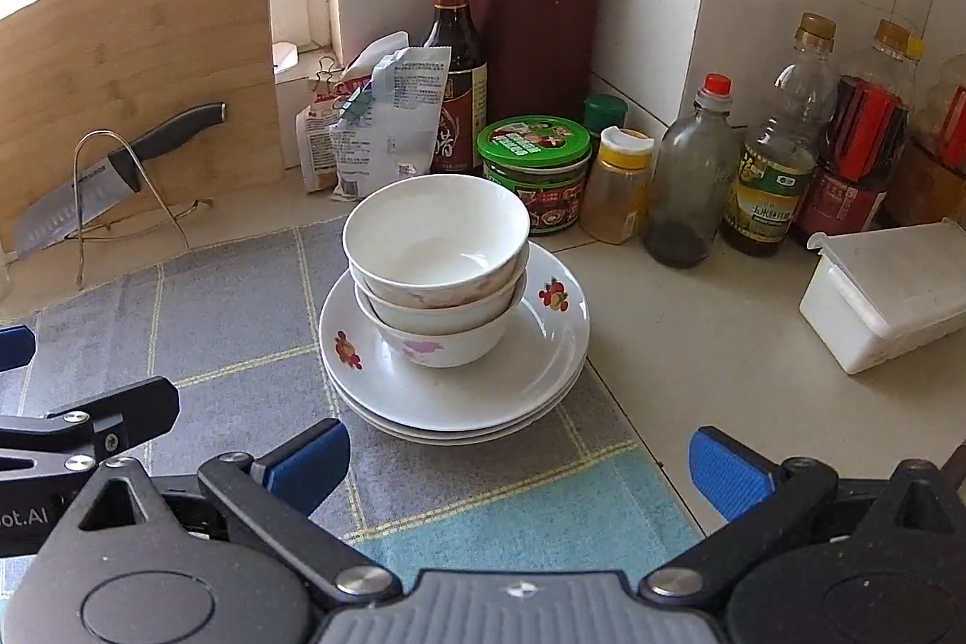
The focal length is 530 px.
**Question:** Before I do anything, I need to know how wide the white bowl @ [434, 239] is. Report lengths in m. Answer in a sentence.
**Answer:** To grasp the white bowl @ [434, 239], the gripper must open about 0.111 m.

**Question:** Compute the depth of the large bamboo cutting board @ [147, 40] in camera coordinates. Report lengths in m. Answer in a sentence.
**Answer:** The camera is separated from the large bamboo cutting board @ [147, 40] by 0.351 m.

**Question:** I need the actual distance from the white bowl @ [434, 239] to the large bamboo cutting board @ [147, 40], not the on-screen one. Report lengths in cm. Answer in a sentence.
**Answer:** Between the white bowl @ [434, 239] and the large bamboo cutting board @ [147, 40], the distance is 34.8 cm.

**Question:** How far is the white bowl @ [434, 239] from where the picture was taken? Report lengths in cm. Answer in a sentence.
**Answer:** From the lens, the white bowl @ [434, 239] is about 35.2 cm away.

